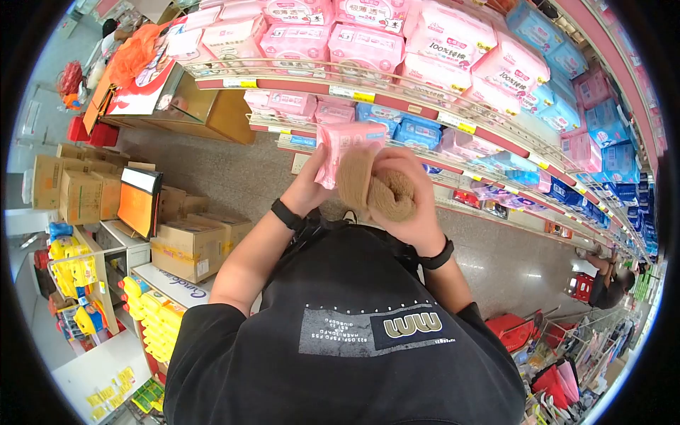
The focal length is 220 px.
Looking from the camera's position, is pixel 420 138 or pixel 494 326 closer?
pixel 420 138

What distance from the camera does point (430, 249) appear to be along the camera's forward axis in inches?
11.23

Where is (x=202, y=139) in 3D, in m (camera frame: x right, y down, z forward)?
(-1.161, -0.561, 1.535)

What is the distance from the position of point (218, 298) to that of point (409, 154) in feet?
1.254

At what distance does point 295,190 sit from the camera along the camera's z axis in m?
0.338

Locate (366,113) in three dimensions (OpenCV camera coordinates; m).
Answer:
(0.069, -0.240, 0.535)

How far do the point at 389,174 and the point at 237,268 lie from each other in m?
0.283

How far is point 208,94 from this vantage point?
980 mm

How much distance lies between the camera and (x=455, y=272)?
32.2 cm

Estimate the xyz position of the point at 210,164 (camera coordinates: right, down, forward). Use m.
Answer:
(-1.031, -0.328, 1.515)

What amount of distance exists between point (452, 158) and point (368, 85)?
40.9 cm

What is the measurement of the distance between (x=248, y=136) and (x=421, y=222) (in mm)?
1523

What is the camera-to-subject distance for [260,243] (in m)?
0.336

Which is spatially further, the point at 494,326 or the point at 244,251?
the point at 494,326

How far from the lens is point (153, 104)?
0.591 m

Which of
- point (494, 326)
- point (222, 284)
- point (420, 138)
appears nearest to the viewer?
point (222, 284)

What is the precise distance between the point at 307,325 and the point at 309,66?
0.349 metres

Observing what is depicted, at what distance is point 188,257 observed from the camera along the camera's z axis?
87.2 cm

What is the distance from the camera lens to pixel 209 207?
4.969 feet

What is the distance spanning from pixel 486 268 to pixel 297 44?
198.4cm

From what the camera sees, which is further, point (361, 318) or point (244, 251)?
point (244, 251)

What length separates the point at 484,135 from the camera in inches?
13.29

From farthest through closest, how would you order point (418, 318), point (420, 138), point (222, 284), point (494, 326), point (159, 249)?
point (494, 326), point (159, 249), point (420, 138), point (222, 284), point (418, 318)
